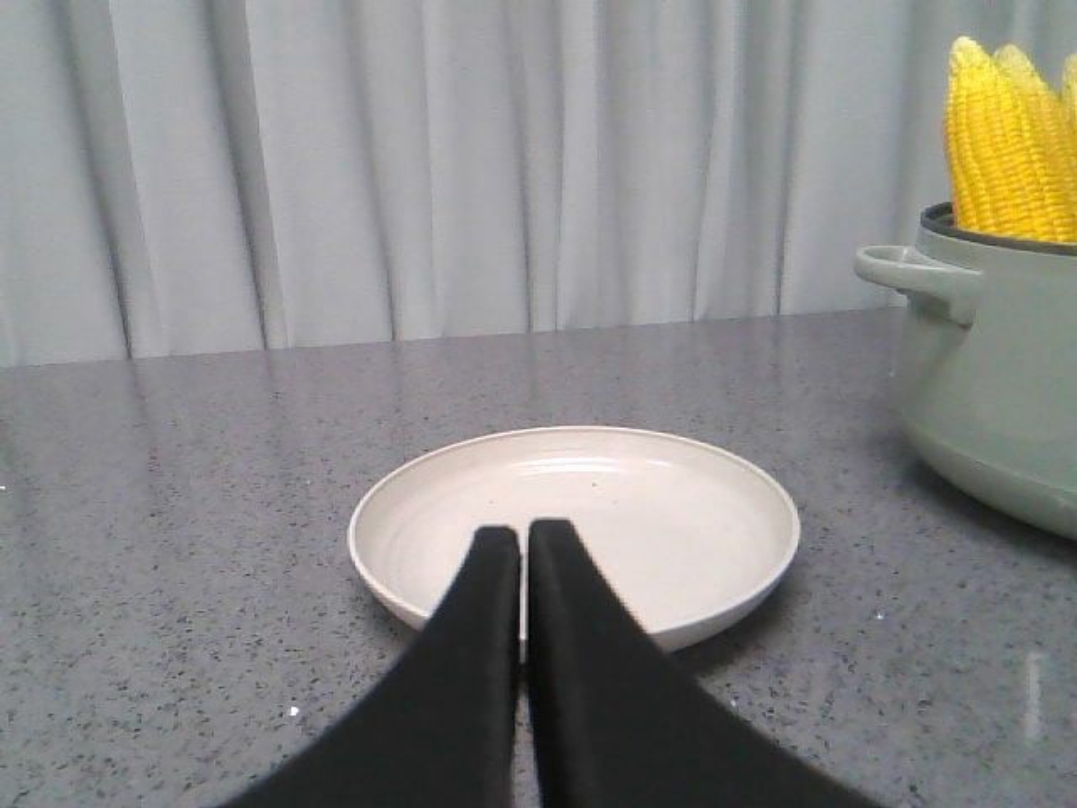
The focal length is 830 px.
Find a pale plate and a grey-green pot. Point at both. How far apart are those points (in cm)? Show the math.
Pale plate: at (690, 529), depth ≈ 39.5 cm
Grey-green pot: at (988, 337), depth ≈ 36.6 cm
Difference across the image ≈ 15.3 cm
Depth difference = 39.5 − 36.6 = 2.9 cm
Total distance = √(difference across the image² + depth difference²) = √(15.3² + 2.9²) = 15.6 cm
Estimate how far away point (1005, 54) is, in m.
0.47
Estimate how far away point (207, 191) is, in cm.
73.8
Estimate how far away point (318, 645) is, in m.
0.34
